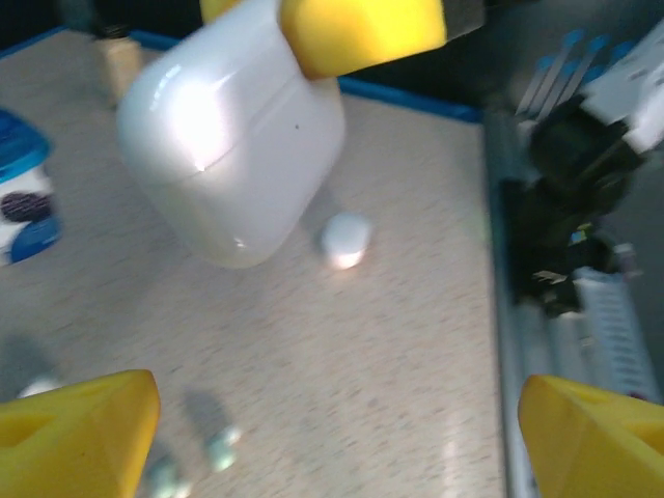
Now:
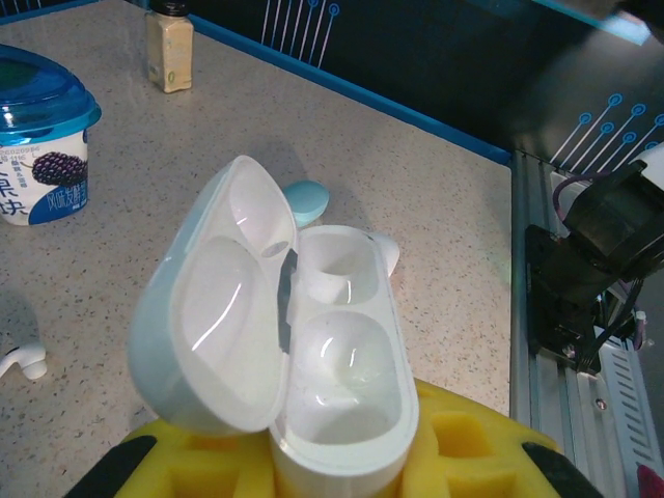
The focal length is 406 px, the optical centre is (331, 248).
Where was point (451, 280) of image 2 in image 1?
[427, 246]
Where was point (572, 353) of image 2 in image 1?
[554, 297]
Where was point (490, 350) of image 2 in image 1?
[471, 307]
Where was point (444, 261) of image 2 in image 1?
[418, 229]
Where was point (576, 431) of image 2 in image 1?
[563, 370]
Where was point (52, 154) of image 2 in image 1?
[15, 192]
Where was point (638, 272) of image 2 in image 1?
[601, 206]
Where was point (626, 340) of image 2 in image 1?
[610, 275]
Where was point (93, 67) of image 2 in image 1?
[52, 103]
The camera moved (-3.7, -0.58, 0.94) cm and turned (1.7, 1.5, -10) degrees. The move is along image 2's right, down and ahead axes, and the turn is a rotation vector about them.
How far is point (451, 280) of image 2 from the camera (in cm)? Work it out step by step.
Same point in image 1: (427, 246)
Lens distortion: small
With the camera's turn undone = (427, 246) rotated by (-1.7, -1.5, 10) degrees = (414, 274)
Disparity in x = 414 − 451 = -37 px
Pixels from centre = 414 − 331 = 83 px
Depth = (focal length × move right − pixels from centre × move ahead) ÷ disparity = (406 × (-3.7) − 83 × 0.94) ÷ (-37) = (-1502.2 − 78.02) ÷ (-37) = -1580.22 ÷ (-37) = 42.7 cm
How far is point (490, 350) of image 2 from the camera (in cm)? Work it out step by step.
Same point in image 1: (471, 307)
Lens distortion: small
With the camera's turn undone = (471, 307) rotated by (-1.7, -1.5, 10) degrees = (447, 341)
Disparity in x = 447 − 490 = -43 px
Pixels from centre = 447 − 331 = 116 px
Depth = (focal length × move right − pixels from centre × move ahead) ÷ disparity = (406 × (-3.7) − 116 × 0.94) ÷ (-43) = (-1502.2 − 109.04) ÷ (-43) = -1611.24 ÷ (-43) = 37.5 cm
